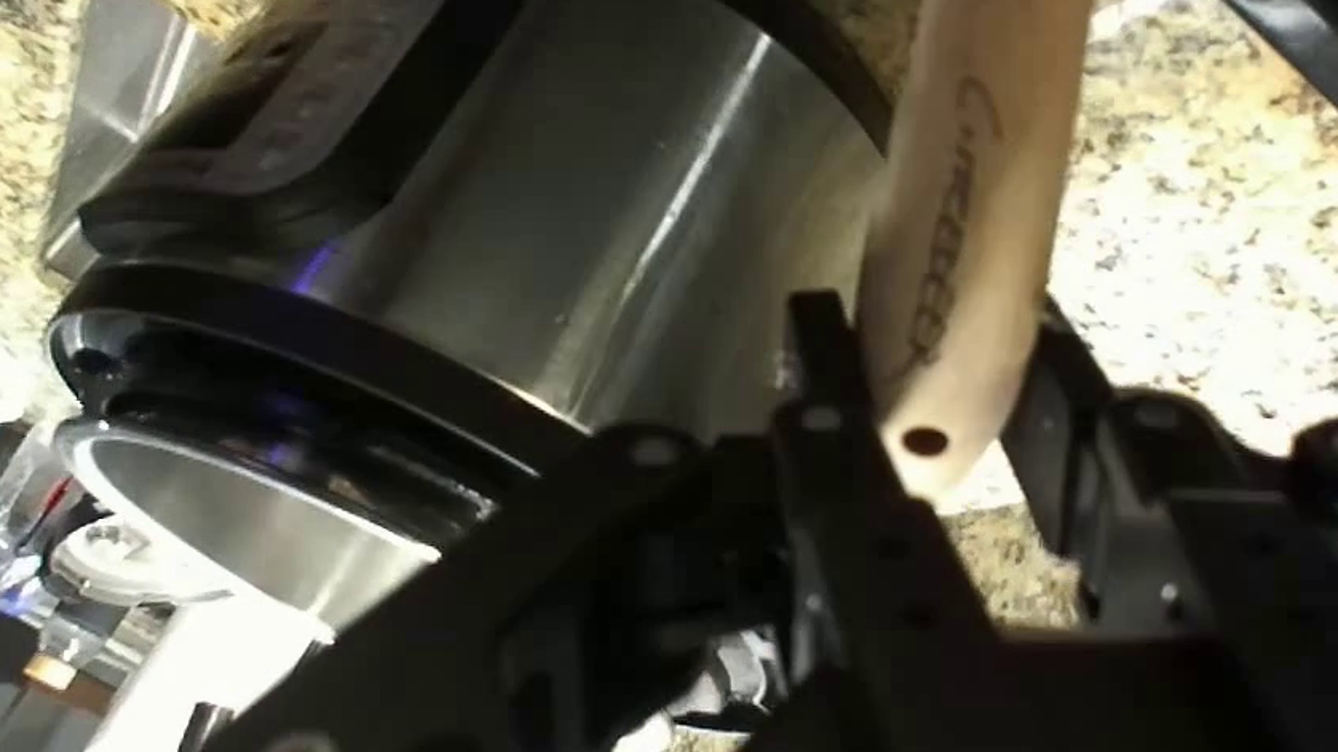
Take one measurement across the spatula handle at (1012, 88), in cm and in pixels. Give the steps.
True size ≈ 2.1 cm
Edges: (911, 68), (1078, 102)
Size in the image = sqrt((1078 - 911)^2 + (102 - 68)^2) = 170 px
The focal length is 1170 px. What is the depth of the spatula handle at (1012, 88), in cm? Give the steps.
Depth = focal length * true size / size in the image = 1170 * 2.1 / 170 = 14.5 cm
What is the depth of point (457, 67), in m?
0.306
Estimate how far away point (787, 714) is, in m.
0.089
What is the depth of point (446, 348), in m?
0.270
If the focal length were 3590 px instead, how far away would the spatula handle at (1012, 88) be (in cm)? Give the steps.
Depth = focal length * true size / size in the image = 3590 * 2.1 / 170 = 44.3 cm
